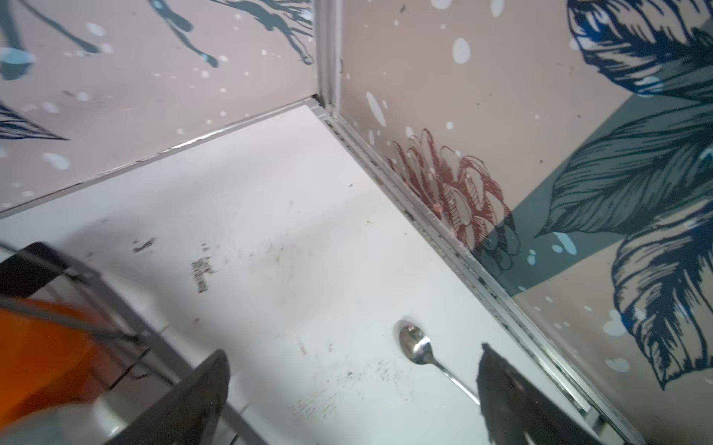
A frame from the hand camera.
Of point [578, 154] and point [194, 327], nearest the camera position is point [578, 154].
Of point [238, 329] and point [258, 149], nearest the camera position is point [238, 329].
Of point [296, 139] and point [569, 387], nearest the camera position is point [569, 387].
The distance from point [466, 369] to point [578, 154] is 24 cm.
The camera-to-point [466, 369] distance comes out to 29 cm.
